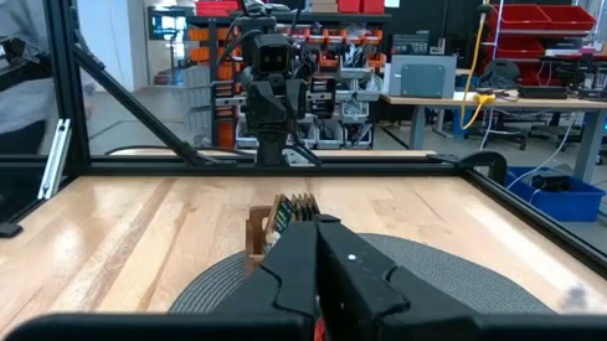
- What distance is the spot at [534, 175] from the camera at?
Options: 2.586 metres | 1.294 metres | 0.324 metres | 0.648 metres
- 2.586 metres
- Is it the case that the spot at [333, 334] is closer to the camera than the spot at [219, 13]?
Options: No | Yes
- Yes
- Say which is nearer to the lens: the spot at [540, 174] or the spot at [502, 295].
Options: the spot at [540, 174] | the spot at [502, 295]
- the spot at [502, 295]
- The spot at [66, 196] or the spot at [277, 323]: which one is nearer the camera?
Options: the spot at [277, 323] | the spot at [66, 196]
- the spot at [277, 323]
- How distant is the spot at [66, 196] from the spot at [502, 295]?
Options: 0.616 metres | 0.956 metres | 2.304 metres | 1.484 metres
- 0.616 metres
